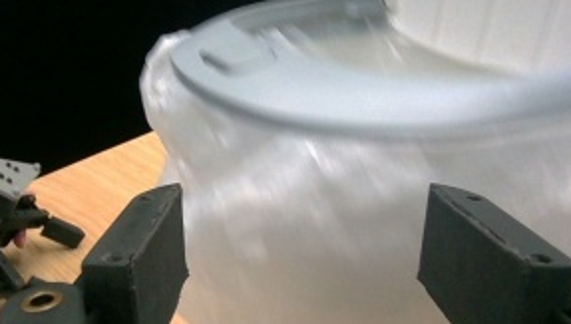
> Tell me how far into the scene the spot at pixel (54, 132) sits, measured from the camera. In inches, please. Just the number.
45.8
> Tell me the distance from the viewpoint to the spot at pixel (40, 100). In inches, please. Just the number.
43.6
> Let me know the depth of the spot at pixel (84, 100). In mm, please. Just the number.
1203
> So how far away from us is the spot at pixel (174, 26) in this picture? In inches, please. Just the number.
54.3
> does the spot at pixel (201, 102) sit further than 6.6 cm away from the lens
Yes
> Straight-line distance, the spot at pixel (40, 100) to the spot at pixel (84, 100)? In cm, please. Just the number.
12.0
